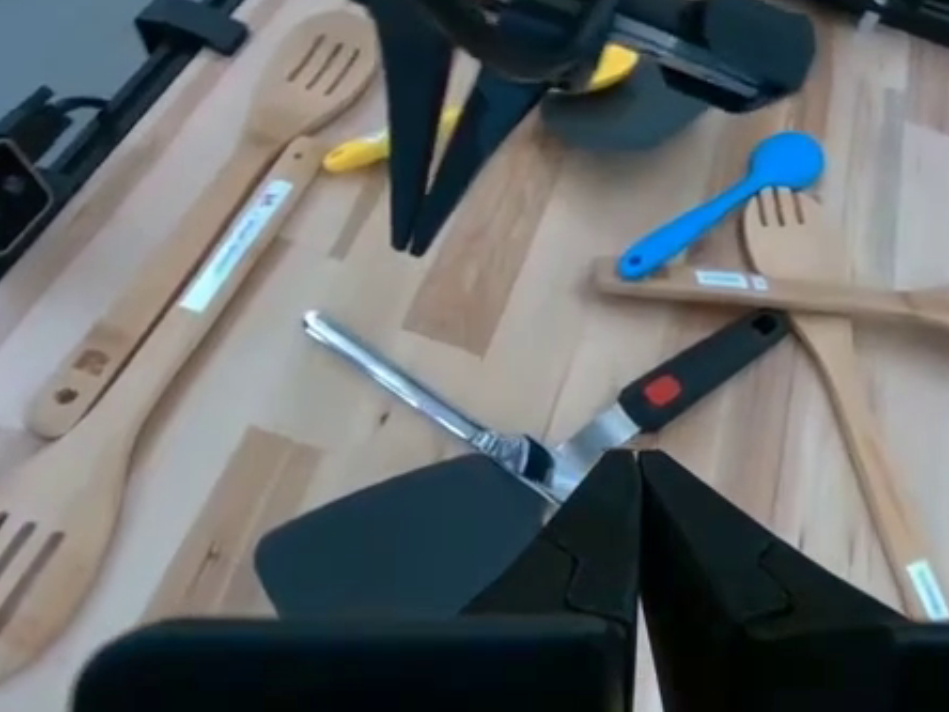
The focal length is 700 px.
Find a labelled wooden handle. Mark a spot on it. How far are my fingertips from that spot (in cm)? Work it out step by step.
Where the fingertips would meet: at (638, 477), depth ~ 10.9 cm
Labelled wooden handle: at (92, 364), depth ~ 31.5 cm
Ahead = object depth - fingertip depth = 31.5 - 10.9 = 20.6 cm
Right of the fingertips ~ -22.9 cm
Down from the fingertips ~ -1.6 cm
Straight-line distance = sqrt(ahead**2 + right**2 + down**2) = sqrt(20.6**2 + (-22.9)**2 + (-1.6)**2) = 30.8 cm
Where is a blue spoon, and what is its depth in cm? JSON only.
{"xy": [787, 157], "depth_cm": 45.3}
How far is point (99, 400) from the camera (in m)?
0.311
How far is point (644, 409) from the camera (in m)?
0.334
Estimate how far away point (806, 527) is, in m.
0.350
